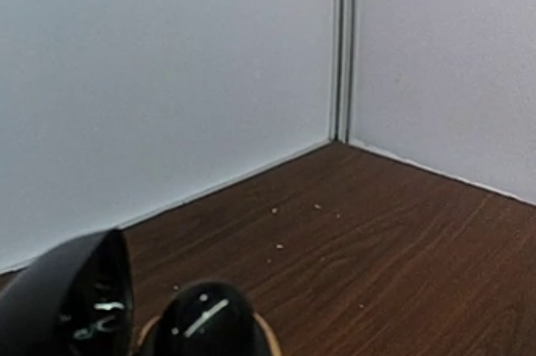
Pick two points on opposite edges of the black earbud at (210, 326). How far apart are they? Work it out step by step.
Physical span ≈ 1.6 cm
Endpoints: (157, 330), (256, 323)
Span in pixels = √((256 − 157)² + (330 − 323)²) = 99 px
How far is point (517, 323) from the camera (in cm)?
44.5
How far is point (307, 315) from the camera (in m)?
0.488
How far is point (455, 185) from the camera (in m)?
0.735
